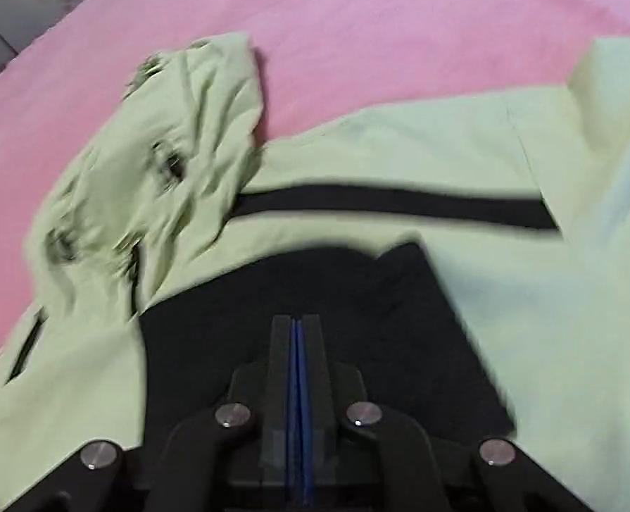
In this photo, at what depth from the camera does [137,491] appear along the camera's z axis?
0.063 meters

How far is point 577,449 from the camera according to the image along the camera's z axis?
0.457ft

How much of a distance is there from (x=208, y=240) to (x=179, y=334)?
65 mm

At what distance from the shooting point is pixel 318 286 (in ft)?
0.723

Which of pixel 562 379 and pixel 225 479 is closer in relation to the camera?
pixel 225 479

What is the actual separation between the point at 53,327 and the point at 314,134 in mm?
243

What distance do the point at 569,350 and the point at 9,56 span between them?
2.348m

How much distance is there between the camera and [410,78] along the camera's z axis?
0.276 meters

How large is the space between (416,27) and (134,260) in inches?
11.15

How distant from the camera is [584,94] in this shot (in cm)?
19.5

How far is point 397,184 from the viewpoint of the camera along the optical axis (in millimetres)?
233

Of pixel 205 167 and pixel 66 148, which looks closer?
pixel 205 167

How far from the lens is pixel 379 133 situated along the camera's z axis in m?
0.255

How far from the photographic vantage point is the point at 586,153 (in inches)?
7.29

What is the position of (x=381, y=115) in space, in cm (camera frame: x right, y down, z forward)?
(4.3, -8.8, 26.2)

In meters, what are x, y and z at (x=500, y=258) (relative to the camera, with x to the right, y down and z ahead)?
(0.086, 0.002, 0.188)

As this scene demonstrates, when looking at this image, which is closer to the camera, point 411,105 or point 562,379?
point 562,379
